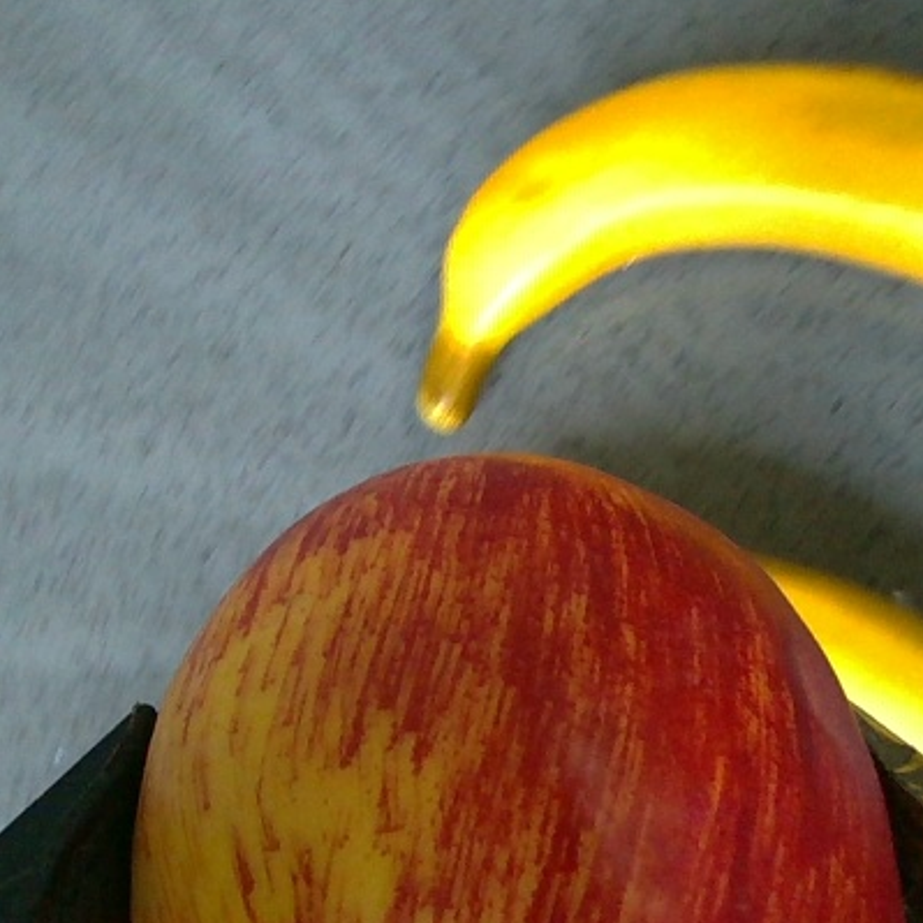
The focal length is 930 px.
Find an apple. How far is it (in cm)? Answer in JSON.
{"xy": [514, 796], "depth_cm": 6.3}
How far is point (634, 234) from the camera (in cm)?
23.1
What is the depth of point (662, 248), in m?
0.236
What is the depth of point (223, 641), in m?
0.081
